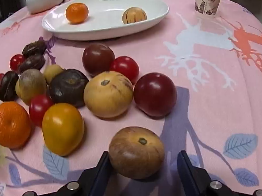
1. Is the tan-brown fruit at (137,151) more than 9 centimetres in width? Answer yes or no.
no
